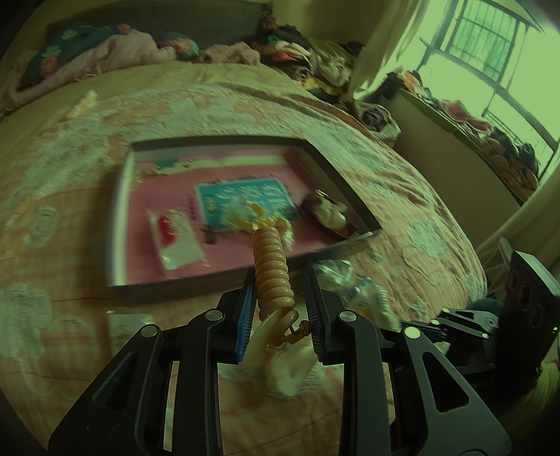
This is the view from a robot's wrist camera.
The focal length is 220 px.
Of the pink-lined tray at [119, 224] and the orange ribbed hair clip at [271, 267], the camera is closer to the orange ribbed hair clip.
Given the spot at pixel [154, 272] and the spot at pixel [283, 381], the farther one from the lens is the spot at pixel [154, 272].
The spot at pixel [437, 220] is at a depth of 41.0 cm.
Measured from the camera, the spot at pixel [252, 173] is 31.6 cm away.
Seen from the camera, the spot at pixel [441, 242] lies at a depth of 35.7 cm.
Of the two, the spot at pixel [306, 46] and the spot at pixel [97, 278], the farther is the spot at pixel [306, 46].
